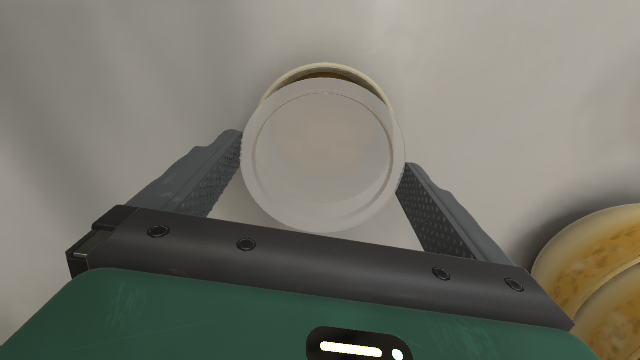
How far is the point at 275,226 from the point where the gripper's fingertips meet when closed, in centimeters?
16.6

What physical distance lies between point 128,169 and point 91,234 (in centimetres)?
26.3

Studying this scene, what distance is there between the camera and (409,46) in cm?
24.3

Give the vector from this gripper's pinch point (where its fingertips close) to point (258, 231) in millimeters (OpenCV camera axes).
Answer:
(-18, 25, -112)

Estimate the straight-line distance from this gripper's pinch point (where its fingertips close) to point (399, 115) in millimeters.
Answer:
125

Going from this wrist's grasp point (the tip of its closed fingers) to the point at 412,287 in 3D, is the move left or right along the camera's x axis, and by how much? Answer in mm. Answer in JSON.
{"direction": "right", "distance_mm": 20}

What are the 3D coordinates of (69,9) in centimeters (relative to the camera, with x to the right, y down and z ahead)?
(-20.9, -14.2, 23.1)

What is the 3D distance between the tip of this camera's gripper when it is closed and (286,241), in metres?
0.117

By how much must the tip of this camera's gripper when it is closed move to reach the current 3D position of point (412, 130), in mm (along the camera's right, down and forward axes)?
(91, -38, 91)

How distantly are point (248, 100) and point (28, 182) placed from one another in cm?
26.4

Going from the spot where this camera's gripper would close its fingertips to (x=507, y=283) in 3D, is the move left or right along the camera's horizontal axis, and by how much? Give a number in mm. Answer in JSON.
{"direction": "right", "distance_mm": 48}

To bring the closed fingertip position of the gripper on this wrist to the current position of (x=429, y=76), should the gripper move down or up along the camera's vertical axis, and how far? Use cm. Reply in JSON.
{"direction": "up", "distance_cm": 8.4}

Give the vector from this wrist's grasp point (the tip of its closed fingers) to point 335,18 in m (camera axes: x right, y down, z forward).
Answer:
(0.011, -0.125, 0.049)

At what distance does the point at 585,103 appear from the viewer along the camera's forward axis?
0.265 m

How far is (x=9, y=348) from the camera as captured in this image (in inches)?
1.53

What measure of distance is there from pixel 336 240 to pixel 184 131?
0.253 meters

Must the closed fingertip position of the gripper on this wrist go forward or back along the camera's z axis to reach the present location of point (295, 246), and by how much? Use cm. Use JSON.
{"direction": "back", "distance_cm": 11.5}

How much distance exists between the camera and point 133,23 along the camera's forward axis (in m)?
0.235

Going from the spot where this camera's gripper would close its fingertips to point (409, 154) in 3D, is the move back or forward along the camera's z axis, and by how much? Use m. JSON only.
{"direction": "forward", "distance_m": 0.102}

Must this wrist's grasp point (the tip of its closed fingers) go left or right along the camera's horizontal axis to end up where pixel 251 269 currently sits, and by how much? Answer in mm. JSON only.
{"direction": "left", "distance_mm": 17}
